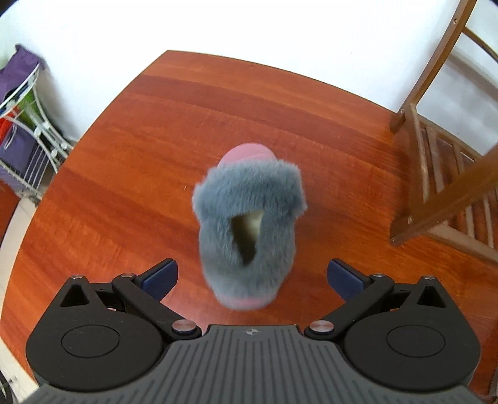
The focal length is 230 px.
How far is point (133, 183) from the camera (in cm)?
28.2
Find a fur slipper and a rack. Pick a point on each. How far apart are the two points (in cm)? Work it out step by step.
Fur slipper: at (249, 230), depth ≈ 17.3 cm
Rack: at (452, 199), depth ≈ 15.5 cm
Difference in the image plane ≈ 18.5 cm
Depth difference = 17.3 - 15.5 = 1.8 cm
Total distance = sqrt(difference in the image plane^2 + depth difference^2) = sqrt(18.5^2 + 1.8^2) = 18.6 cm
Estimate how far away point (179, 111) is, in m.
0.338
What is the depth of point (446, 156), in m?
0.343
